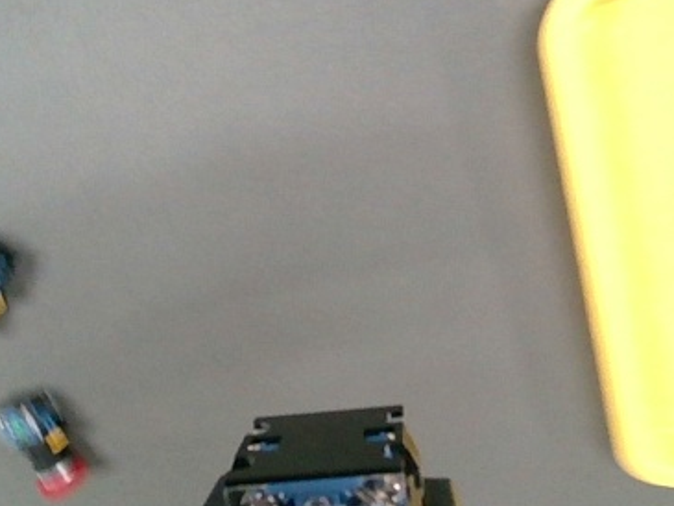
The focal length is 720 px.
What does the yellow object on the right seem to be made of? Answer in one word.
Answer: Plastic
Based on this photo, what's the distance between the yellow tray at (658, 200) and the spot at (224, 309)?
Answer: Approx. 28.4 centimetres.
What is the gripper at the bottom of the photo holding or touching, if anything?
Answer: The gripper does not appear to be holding or touching anything in view.
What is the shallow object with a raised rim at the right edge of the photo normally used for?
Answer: Holding or carrying items
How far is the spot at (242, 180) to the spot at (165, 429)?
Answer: Approx. 21.6 centimetres.
